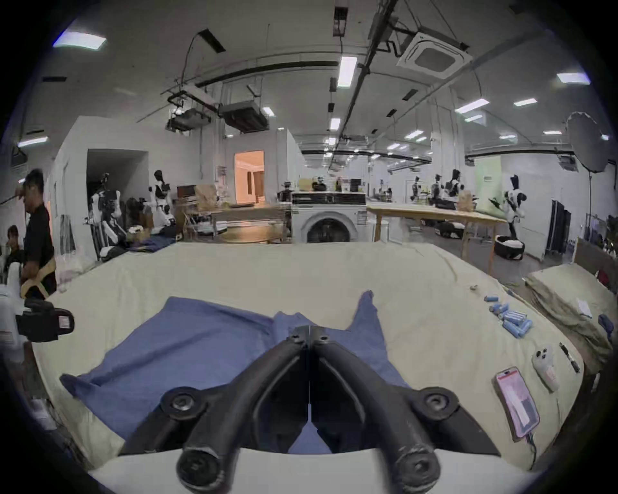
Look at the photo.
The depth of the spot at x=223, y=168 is 18.8 feet.
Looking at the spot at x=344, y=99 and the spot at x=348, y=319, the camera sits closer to the spot at x=348, y=319.
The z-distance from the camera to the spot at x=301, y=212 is 4.5 feet.
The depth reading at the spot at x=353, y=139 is 23.7 feet.
